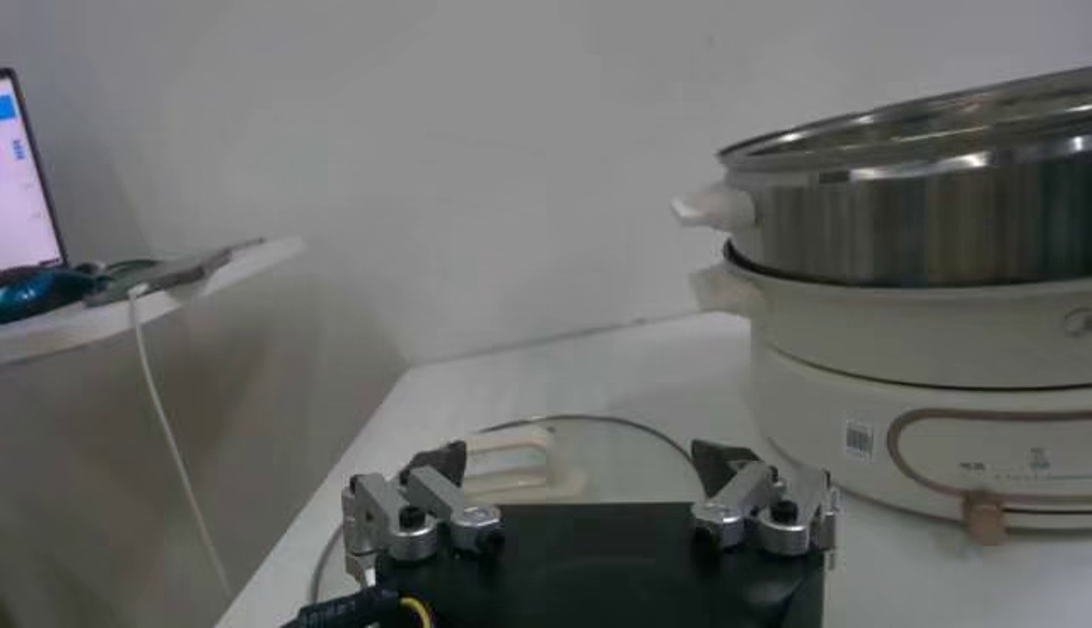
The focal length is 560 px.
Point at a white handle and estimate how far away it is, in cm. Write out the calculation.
Pixel: (719, 209)
Edge pixels: (671, 207), (753, 207)
Apparent size = 753 − 671 = 82 px
Physical size ≈ 5.6 cm
Depth = focal length × physical size ÷ apparent size = 560 × 5.6 ÷ 82 = 38.2 cm
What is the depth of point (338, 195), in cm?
73.4
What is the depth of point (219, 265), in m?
0.497
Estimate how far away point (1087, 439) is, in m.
0.263
